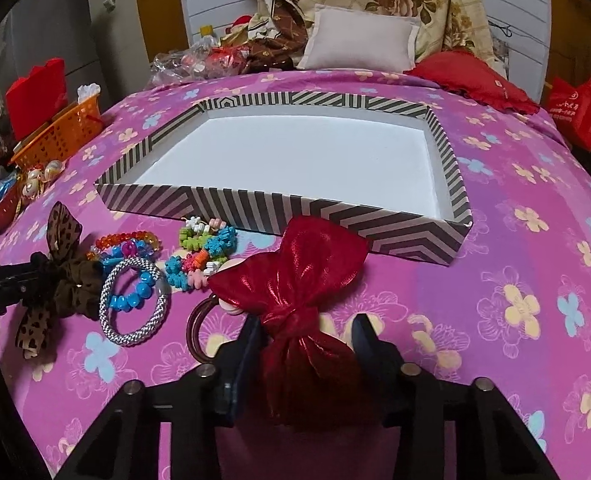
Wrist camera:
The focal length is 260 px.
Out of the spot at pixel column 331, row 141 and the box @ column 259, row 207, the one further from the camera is the spot at pixel column 331, row 141.
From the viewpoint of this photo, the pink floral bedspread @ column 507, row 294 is 12.3 cm away.
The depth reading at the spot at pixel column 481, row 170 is 22.1 cm.
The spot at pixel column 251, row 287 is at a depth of 12.0 cm.
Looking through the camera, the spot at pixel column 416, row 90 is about 45.7 cm away.
